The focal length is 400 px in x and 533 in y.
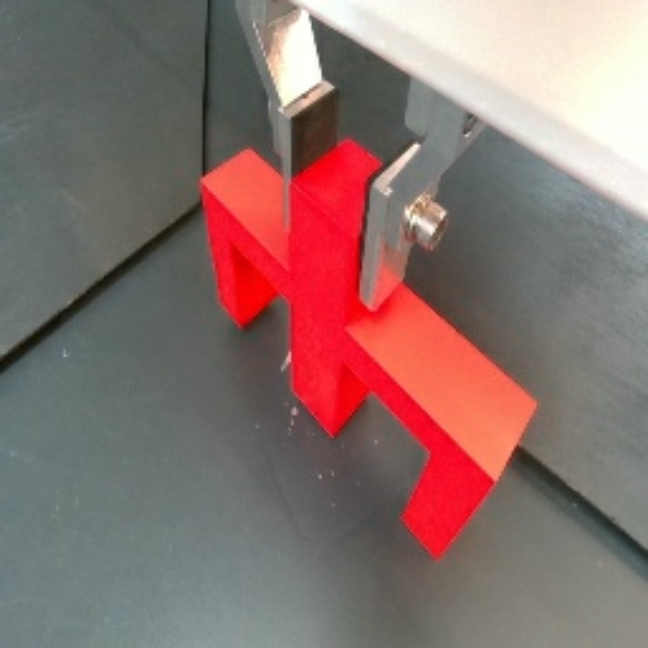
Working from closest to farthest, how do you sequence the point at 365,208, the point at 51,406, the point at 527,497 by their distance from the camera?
the point at 365,208 → the point at 527,497 → the point at 51,406

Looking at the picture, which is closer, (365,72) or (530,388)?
(530,388)

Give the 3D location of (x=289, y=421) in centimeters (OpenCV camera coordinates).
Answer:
(-1.4, 3.8, 21.1)

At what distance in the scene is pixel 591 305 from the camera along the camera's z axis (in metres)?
0.18

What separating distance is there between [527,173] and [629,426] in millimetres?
98

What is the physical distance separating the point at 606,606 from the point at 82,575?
22.5cm

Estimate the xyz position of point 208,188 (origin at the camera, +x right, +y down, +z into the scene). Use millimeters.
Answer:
(-53, -51, 195)

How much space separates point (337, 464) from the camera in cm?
19.9

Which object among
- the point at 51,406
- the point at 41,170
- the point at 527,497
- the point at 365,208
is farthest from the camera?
the point at 41,170

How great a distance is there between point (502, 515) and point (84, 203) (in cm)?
27.2

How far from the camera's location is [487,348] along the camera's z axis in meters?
0.20

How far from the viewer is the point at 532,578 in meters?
0.17

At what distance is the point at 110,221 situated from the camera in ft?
0.84

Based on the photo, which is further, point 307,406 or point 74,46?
point 74,46

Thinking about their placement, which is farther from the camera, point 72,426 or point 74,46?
point 74,46

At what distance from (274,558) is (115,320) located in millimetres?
151

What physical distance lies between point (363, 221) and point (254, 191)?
0.271 ft

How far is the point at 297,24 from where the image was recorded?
5.07 inches

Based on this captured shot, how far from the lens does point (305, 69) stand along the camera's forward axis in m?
0.14

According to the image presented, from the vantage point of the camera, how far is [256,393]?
8.64 inches

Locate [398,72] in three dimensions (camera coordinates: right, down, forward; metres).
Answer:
(0.047, -0.109, 0.225)

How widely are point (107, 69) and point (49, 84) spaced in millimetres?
36

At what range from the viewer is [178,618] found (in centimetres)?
16.4
